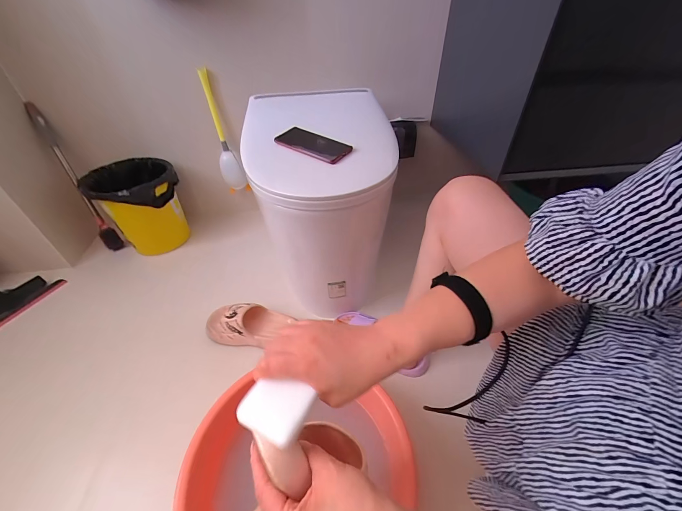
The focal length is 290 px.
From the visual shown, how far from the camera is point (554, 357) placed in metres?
0.372

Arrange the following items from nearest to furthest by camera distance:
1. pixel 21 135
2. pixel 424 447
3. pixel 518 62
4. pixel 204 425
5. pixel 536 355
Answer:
pixel 536 355 < pixel 204 425 < pixel 424 447 < pixel 21 135 < pixel 518 62

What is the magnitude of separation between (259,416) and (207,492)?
0.358 m

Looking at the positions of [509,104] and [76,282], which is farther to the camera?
[509,104]

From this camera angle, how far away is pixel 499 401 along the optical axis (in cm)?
44.7

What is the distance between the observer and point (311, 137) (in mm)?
659

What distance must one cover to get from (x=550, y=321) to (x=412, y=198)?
951 mm

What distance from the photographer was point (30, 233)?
95.2 cm

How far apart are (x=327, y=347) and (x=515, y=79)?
149.1 centimetres

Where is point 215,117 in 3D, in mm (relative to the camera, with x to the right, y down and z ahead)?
(-447, -492, 1038)

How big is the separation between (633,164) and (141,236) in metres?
1.556

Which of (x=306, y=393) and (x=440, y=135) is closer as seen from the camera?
(x=306, y=393)

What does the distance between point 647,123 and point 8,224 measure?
180.0cm

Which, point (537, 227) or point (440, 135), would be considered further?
point (440, 135)

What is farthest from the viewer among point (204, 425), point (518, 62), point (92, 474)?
point (518, 62)

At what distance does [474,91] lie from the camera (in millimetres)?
1224

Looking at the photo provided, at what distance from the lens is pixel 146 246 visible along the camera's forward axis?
1106 millimetres

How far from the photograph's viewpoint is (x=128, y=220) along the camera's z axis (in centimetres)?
100.4

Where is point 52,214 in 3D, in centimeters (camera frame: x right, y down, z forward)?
(-97.2, -13.9, 97.9)

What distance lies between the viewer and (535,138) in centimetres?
70.3

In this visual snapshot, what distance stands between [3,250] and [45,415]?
0.566 meters

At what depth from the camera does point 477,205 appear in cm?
47.2

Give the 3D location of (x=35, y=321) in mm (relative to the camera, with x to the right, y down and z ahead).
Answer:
(-990, 215, 939)
